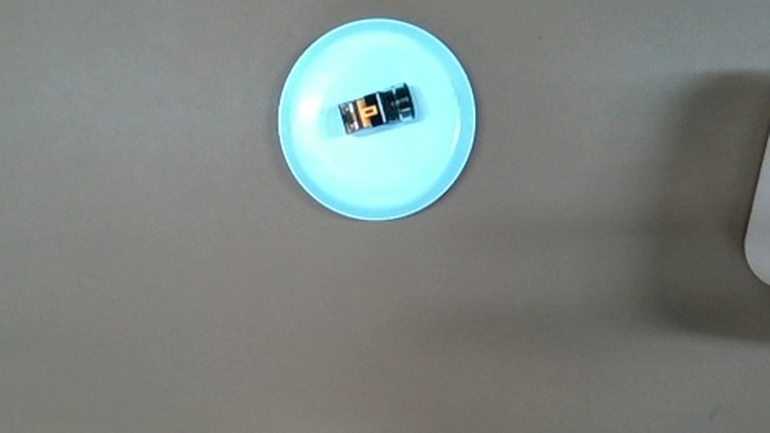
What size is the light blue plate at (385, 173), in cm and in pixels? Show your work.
Physical size ≈ 18.4 cm
Opposite edges: (376, 20), (376, 218)
Size in pixels = 218 − 20 = 198 px
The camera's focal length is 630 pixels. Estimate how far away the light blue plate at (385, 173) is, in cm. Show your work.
Depth = focal length × physical size / size in pixels = 630 × 18.4 / 198 = 58.5 cm
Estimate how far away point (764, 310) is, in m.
0.627
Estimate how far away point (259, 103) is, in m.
0.612
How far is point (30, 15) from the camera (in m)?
0.605
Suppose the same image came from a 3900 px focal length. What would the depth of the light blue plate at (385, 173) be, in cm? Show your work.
Depth = focal length × physical size / size in pixels = 3900 × 18.4 / 198 = 362.4 cm
